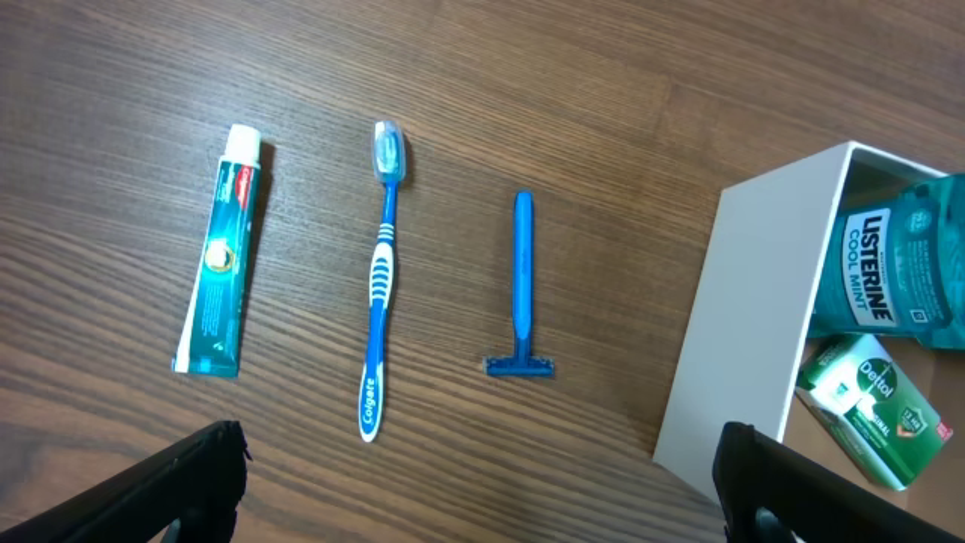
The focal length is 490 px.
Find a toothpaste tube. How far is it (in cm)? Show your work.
Pixel: (205, 356)
Endpoints: (204, 373), (231, 127)
Apparent size = sqrt((231 - 204)^2 + (373 - 127)^2) = 247 px
Real size ≈ 14.2 cm
Depth = focal length * real size / apparent size = 490 * 14.2 / 247 = 28.2 cm
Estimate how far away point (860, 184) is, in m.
0.251
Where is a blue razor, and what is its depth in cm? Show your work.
Pixel: (520, 364)
Endpoints: (520, 193), (520, 376)
Apparent size = 376 - 193 = 183 px
Real size ≈ 11.1 cm
Depth = focal length * real size / apparent size = 490 * 11.1 / 183 = 29.7 cm
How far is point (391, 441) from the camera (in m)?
0.293
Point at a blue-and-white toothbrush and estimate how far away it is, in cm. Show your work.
Pixel: (386, 141)
Endpoints: (374, 437), (391, 120)
Apparent size = sqrt((391 - 374)^2 + (437 - 120)^2) = 317 px
Real size ≈ 18.6 cm
Depth = focal length * real size / apparent size = 490 * 18.6 / 317 = 28.8 cm
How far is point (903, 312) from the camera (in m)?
0.224
